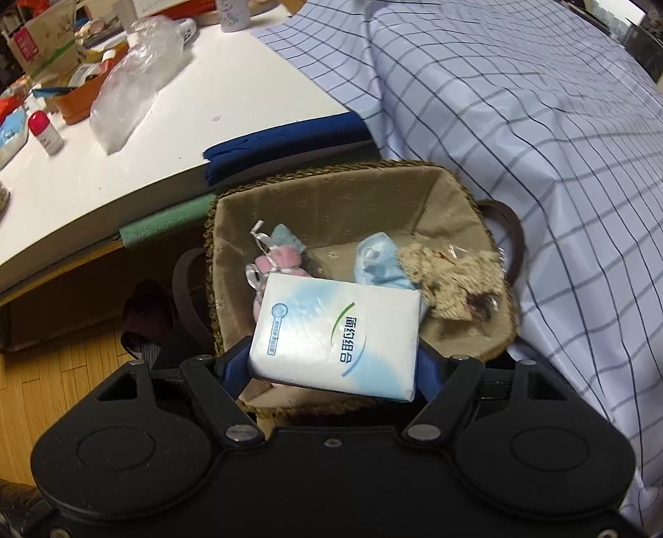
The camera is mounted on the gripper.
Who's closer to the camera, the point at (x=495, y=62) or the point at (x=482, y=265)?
The point at (x=482, y=265)
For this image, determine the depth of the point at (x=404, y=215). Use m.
0.319 metres
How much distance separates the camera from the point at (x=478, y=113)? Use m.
0.246 metres
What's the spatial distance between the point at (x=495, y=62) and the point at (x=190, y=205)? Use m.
0.410 metres
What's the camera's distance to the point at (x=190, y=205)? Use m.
0.335 metres
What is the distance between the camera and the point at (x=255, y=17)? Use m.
0.479 metres
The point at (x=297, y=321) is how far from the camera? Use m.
0.128 metres
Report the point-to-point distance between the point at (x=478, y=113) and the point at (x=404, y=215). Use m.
0.134 metres
